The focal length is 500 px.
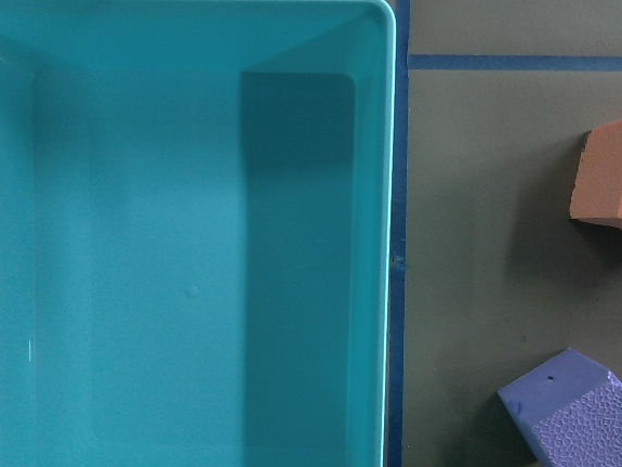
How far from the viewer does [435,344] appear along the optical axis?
0.349 m

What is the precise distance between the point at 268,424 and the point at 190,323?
0.293ft

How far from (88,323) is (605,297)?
1.177 feet

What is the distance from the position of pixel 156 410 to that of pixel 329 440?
0.404 ft

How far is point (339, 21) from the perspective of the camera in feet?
0.865

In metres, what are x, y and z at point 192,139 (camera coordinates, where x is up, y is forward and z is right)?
(0.064, 0.343, -0.081)

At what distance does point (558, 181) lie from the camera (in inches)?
13.51

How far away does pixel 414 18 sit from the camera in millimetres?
340

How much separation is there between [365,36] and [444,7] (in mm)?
99

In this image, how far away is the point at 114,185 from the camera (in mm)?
345

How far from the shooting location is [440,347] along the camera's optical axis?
1.146ft

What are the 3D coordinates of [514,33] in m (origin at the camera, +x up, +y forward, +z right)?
(0.135, 0.339, 0.137)

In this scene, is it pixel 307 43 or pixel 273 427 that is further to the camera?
pixel 273 427

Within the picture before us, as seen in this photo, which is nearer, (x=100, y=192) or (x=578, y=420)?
(x=578, y=420)

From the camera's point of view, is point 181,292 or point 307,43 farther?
point 181,292

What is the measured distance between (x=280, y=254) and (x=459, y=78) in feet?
0.556

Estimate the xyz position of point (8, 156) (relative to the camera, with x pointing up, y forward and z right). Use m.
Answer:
(0.049, 0.324, -0.195)

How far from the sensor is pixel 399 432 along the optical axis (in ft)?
1.155

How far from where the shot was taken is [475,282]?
1.138 feet

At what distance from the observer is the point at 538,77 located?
0.340m

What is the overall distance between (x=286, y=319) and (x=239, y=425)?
8.2cm
